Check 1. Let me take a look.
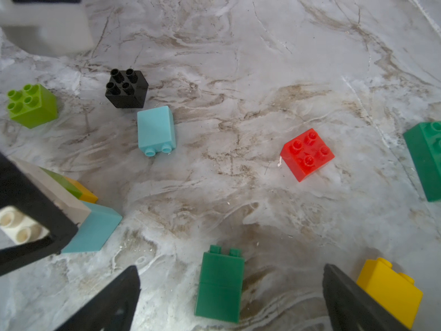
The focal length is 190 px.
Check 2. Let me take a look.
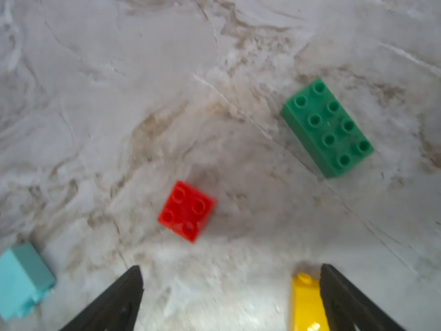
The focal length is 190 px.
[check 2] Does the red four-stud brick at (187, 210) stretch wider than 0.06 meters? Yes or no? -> No.
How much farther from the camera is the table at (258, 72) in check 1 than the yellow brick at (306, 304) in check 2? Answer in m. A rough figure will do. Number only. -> 0.09
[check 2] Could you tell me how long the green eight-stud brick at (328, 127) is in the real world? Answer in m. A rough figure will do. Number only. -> 0.06
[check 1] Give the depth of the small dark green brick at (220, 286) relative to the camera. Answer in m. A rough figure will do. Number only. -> 0.14
